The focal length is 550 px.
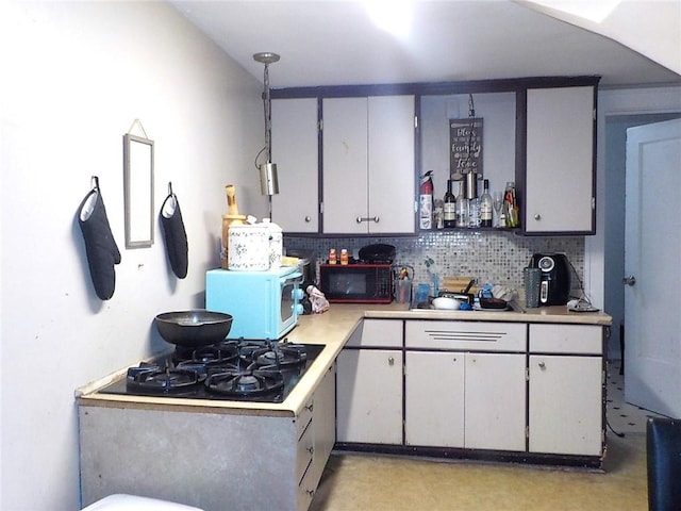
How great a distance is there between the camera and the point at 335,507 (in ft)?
8.75

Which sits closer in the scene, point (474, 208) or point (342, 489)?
point (342, 489)

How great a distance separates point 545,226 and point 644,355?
1437 millimetres

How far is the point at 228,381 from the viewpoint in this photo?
5.65 feet

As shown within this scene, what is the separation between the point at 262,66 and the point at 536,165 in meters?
1.68

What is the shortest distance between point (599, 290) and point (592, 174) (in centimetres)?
79

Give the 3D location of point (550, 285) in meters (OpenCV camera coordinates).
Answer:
(1.27, 0.18, 3.35)

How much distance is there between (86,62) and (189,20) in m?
0.81

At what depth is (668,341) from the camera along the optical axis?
3.71 meters

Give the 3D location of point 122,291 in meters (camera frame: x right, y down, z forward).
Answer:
(-0.74, 0.12, 1.87)

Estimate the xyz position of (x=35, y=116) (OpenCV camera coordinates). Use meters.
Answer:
(-0.80, -0.36, 1.45)

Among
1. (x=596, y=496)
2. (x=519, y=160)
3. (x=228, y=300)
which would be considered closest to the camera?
(x=228, y=300)

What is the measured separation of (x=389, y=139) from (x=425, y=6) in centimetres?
121

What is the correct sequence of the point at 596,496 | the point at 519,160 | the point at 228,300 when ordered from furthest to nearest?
the point at 519,160 → the point at 596,496 → the point at 228,300

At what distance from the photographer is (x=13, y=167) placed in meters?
1.37

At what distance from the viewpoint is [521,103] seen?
330 centimetres

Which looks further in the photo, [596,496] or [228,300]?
[596,496]

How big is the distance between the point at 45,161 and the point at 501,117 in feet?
9.47

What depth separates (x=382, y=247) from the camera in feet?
11.6

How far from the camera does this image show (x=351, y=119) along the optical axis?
3424 mm

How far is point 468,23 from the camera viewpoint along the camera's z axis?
7.89ft

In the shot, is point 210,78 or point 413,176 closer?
point 210,78

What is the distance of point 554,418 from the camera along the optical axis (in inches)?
120
